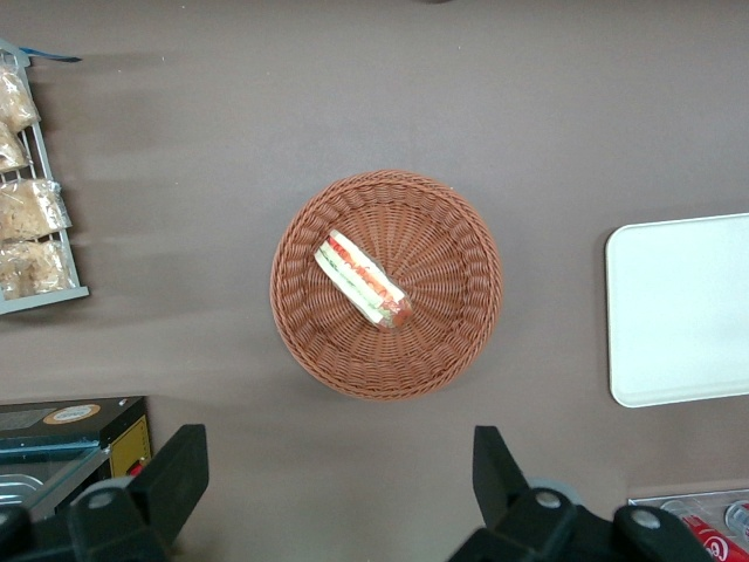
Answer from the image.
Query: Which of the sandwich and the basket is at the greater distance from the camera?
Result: basket
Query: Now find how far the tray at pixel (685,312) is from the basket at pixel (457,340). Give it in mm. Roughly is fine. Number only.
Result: 342
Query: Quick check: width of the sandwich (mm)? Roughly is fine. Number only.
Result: 50
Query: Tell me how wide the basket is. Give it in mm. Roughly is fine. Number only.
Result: 294
